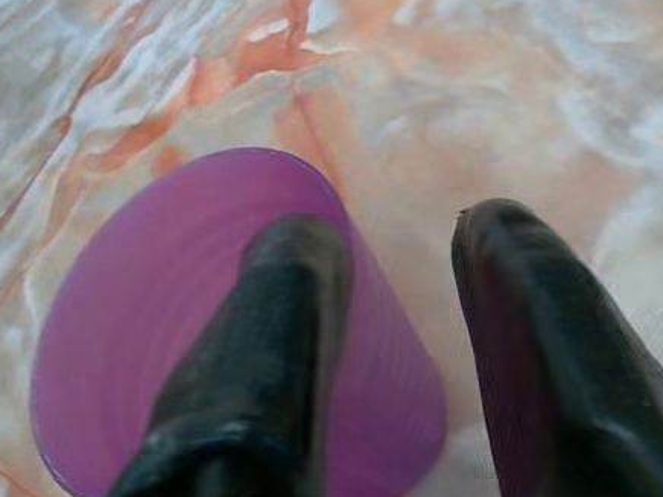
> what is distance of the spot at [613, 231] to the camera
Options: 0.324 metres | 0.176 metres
0.176 metres
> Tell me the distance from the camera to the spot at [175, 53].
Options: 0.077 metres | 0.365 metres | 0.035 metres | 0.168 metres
0.365 metres
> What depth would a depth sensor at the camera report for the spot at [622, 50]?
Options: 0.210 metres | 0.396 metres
0.210 metres
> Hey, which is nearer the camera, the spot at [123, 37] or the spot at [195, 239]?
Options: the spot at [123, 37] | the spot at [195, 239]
the spot at [195, 239]
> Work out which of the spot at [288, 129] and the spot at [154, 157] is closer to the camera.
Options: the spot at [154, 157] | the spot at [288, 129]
the spot at [288, 129]
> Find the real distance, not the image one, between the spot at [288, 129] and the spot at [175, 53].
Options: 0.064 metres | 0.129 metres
0.129 metres
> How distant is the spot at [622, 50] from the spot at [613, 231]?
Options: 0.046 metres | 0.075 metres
0.075 metres
